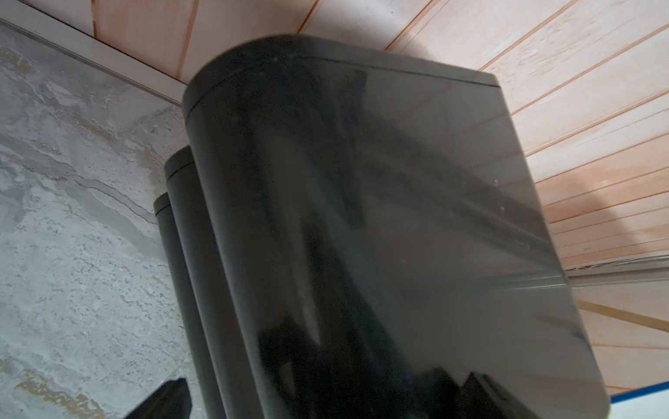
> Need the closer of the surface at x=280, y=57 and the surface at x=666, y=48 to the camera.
The surface at x=280, y=57.
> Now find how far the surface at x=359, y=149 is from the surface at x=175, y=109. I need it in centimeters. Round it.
About 21 centimetres.
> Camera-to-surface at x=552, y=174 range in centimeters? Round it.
About 38 centimetres.
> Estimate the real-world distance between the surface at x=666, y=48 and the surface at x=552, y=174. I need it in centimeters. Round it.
About 16 centimetres.
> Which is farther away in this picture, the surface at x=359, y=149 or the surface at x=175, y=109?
The surface at x=175, y=109.
